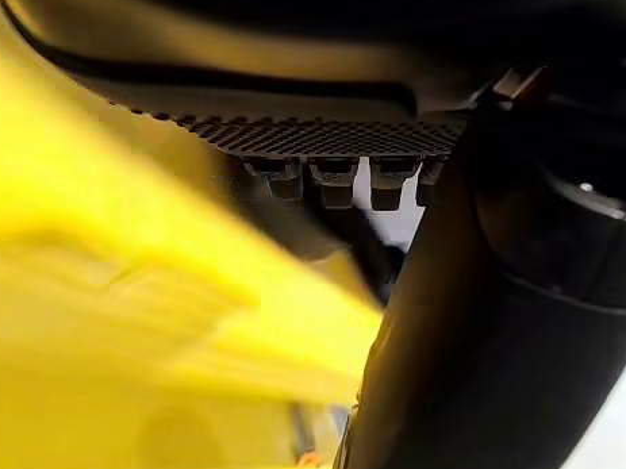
### How far does point (567, 449) lie from the point of view of this shot?
That's 6.7 centimeters.

### Tell me how far into the scene point (173, 49) sits, measured from the camera.
I'd say 5.7 centimeters.

### Let me know the depth of point (189, 107).
7.1 centimeters.

### i need the depth for point (617, 97)
4.8 centimeters from the camera.

### Estimate depth: point (358, 100).
It's roughly 6.3 centimeters from the lens.

### depth of point (407, 369)
Maybe 7.2 centimeters.

### what is distance of point (618, 330) to the camera
Somewhere near 5.5 centimeters.

